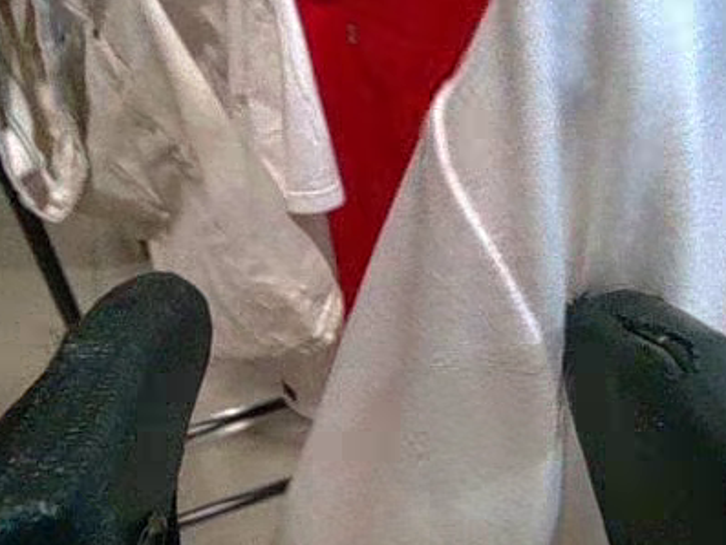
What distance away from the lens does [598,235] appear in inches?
3.81

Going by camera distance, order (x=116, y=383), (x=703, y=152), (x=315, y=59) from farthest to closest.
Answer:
1. (x=315, y=59)
2. (x=703, y=152)
3. (x=116, y=383)

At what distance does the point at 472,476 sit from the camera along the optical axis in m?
0.106

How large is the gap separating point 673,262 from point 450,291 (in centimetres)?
2.9

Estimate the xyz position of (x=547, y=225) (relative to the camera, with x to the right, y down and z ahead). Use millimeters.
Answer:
(22, -6, 91)

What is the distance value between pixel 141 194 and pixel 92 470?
2.002 ft

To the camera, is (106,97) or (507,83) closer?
(507,83)

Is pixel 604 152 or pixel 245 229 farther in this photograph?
pixel 245 229

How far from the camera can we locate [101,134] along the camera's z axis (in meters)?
0.613

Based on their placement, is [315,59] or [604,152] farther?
[315,59]

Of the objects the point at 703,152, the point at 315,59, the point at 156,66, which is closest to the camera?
the point at 703,152

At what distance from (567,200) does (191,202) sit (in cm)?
52.0

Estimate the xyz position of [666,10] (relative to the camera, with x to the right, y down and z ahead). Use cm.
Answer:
(3.4, -3.0, 8.5)

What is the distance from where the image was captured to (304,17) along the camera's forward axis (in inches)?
27.49

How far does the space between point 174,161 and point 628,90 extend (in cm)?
52.0

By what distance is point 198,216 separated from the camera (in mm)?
579

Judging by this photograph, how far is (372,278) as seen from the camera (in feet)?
0.356

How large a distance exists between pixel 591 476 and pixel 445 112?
0.047 meters

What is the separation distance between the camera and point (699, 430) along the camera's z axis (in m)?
0.070

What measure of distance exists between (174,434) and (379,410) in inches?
1.40

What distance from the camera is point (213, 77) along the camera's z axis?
0.663m

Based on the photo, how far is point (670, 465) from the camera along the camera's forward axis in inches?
2.96

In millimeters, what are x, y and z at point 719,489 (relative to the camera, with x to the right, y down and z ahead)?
(31, 19, 68)
